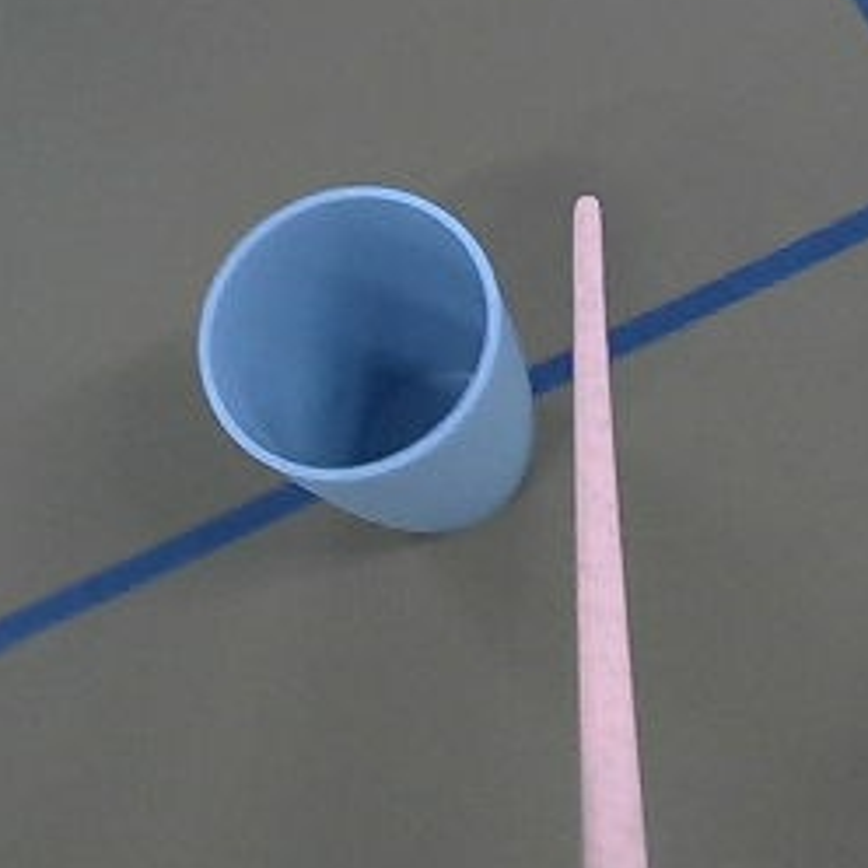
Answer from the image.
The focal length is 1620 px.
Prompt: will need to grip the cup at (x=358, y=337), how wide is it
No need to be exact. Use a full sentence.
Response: A grasp on the cup at (x=358, y=337) requires a jaw opening of about 3 in.

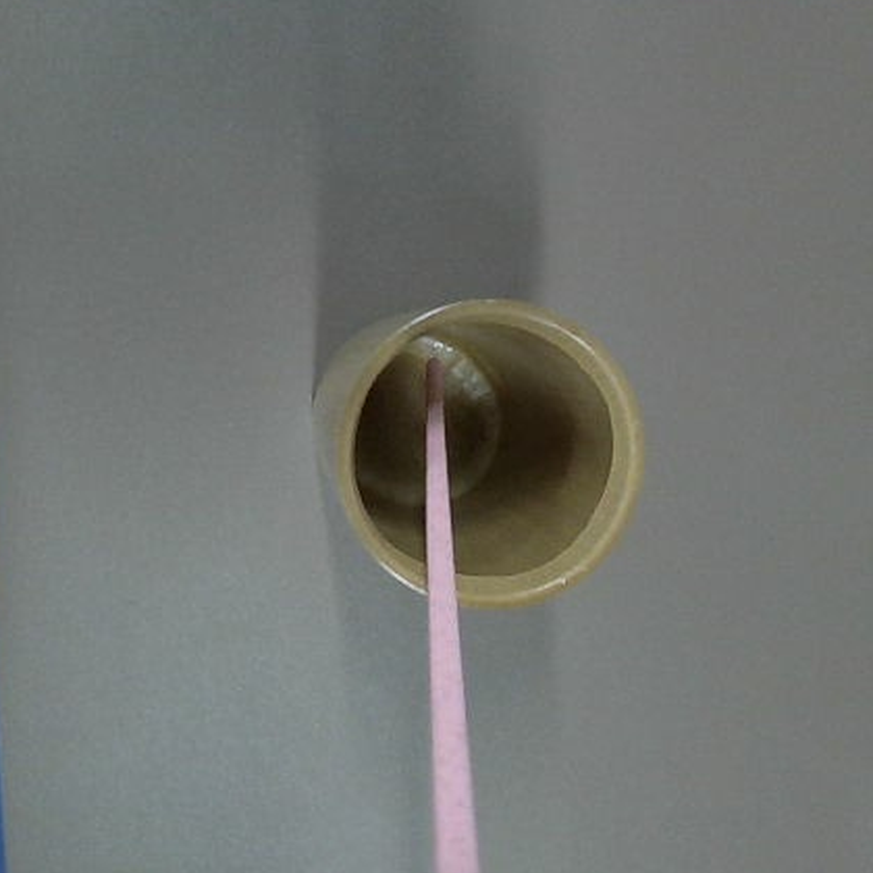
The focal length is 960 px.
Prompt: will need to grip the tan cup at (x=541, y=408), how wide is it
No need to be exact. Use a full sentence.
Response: A grasp on the tan cup at (x=541, y=408) requires a jaw opening of about 3 in.

